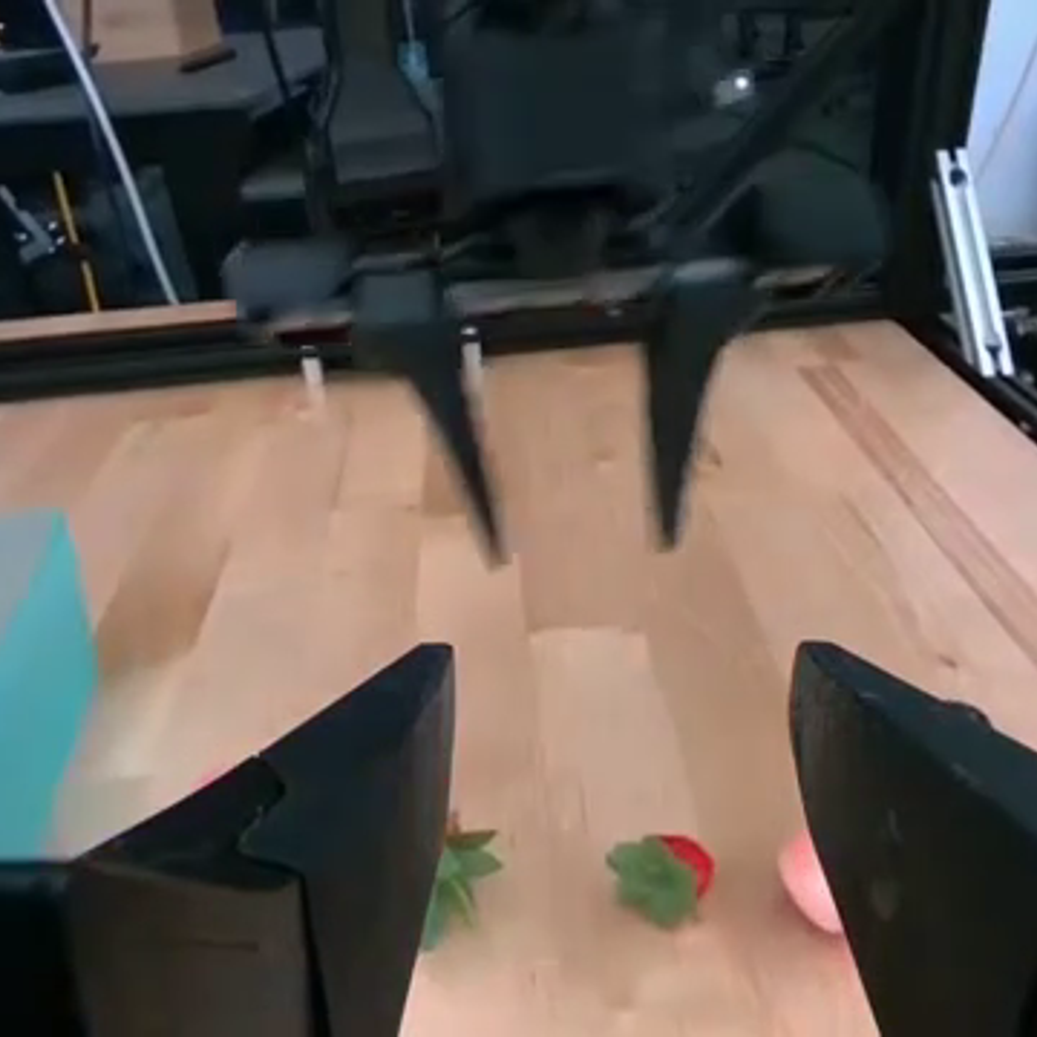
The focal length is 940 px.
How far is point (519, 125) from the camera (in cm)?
21.9
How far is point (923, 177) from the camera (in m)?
0.605
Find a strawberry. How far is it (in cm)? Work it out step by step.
Position in the image: (661, 865)
Endpoints: (617, 881), (710, 881)
Size in pixels = 710 - 617 = 93 px
True size: about 2.6 cm
Depth = focal length * true size / size in pixels = 940 * 2.6 / 93 = 26.3 cm
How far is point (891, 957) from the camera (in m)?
0.082
